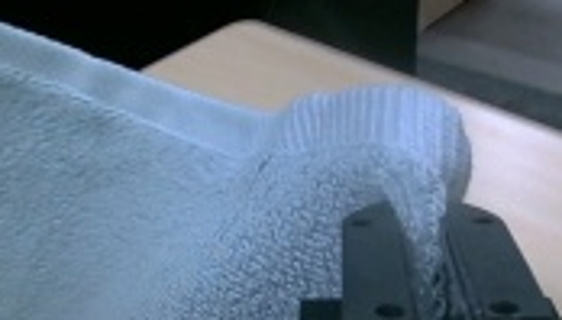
Is pixel (x=59, y=82) in front of pixel (x=560, y=237), as seen from the camera? (Y/N) -> Y
Distance of pixel (x=531, y=24) from the lens (meters)? -> 1.90 m
If I'm looking through this camera, how far away is pixel (x=476, y=27) (meters)? -> 1.95 m
